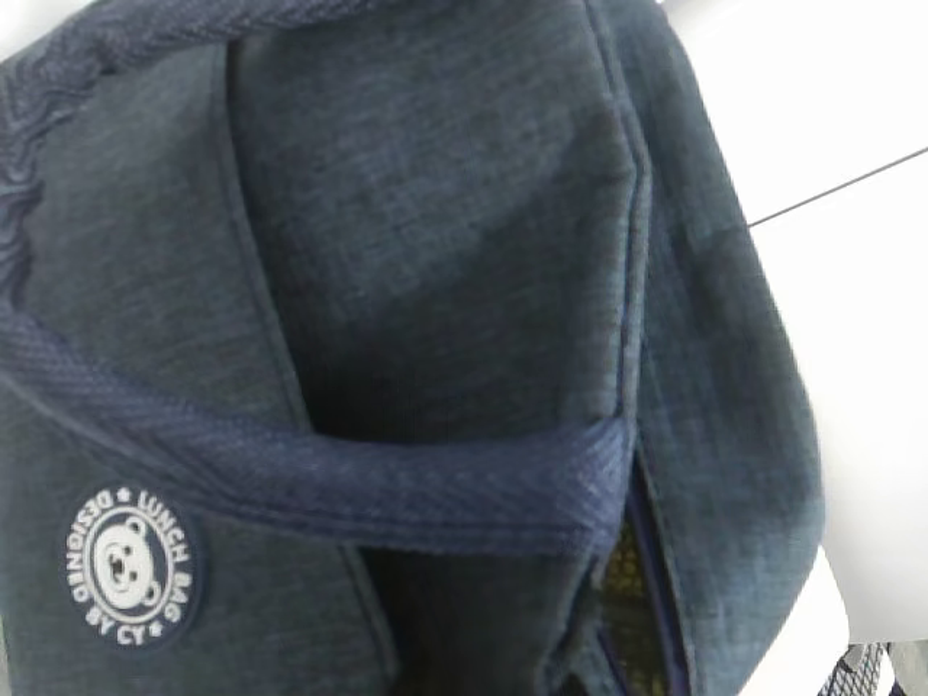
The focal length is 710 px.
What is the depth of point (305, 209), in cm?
13.4
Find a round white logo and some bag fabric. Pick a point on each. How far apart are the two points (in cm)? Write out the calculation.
Round white logo: at (131, 569), depth ≈ 14.9 cm
Bag fabric: at (371, 225), depth ≈ 12.8 cm
Offset across the image ≈ 8.6 cm
Depth offset = 14.9 − 12.8 = 2.1 cm
Total distance = √(offset across the image² + depth offset²) = √(8.6² + 2.1²) = 8.9 cm
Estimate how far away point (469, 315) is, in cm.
12.5
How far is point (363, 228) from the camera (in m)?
0.129
